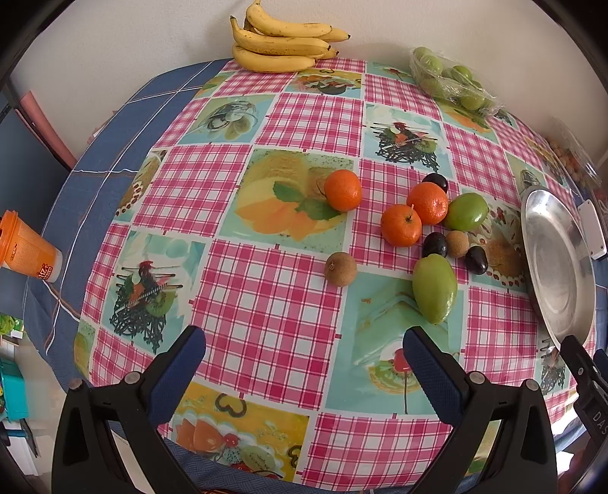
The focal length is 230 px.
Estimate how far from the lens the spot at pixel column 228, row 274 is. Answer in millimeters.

195 millimeters.

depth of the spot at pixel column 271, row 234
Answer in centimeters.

20.7 centimeters.

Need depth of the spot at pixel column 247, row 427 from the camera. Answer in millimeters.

148 millimeters.

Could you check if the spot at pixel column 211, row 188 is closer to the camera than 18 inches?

Yes.

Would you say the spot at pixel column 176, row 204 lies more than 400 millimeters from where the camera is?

No.

